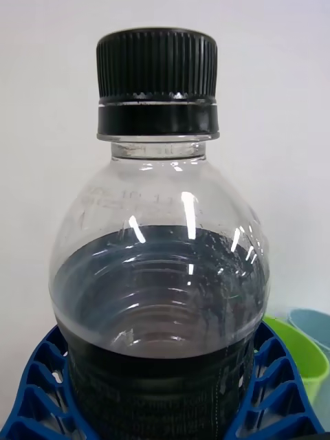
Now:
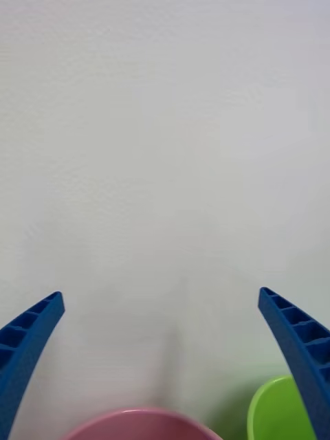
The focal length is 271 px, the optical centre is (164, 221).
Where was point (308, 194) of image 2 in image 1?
[253, 204]
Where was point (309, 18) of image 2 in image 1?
[258, 121]
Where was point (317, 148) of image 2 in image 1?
[258, 181]
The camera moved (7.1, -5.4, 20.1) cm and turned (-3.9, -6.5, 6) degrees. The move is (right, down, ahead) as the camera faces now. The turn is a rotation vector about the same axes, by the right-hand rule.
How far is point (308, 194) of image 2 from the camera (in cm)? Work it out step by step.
In image 1: (253, 204)
Lens distortion: small
Without the rotation = (253, 204) rotated by (3.9, 6.5, -6) degrees = (286, 173)
Disparity in x = 286 − 308 = -22 px
Pixels from centre = 286 − 164 = 122 px
Depth = (focal length × move right − pixels from centre × move ahead) / disparity = (271 × 7.1 − 122 × 20.1) / (-22) = (1924.1 − 2452.2) / (-22) = -528.1 / (-22) = 24.0 cm
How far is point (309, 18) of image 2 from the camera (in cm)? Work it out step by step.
In image 1: (258, 121)
Lens distortion: small
Without the rotation = (258, 121) rotated by (3.9, 6.5, -6) degrees = (284, 82)
Disparity in y = 82 − 18 = 64 px
Pixels from centre = 82 − 221 = -139 px
Depth = (focal length × move down − pixels from centre × move ahead) / disparity = (271 × (-5.4) − (-139) × 20.1) / 64 = (-1463.4 − (-2793.9)) / 64 = 1330.5 / 64 = 20.8 cm
